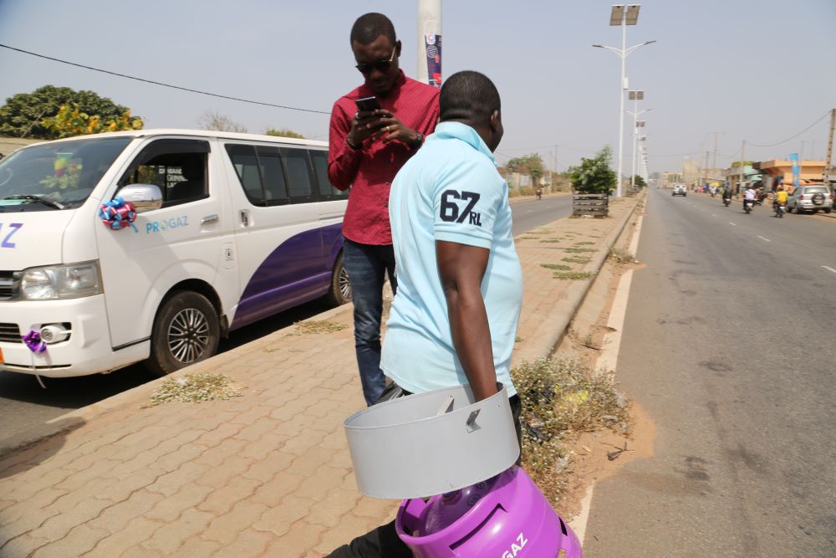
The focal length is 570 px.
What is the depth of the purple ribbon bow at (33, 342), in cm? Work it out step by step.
Edges: (28, 332), (43, 352)
Real size ≈ 16.8 cm
Size in pixels = √((43 − 28)² + (352 − 332)²) = 25 px
Depth = focal length × real size ÷ size in pixels = 570 × 16.8 ÷ 25 = 383.0 cm
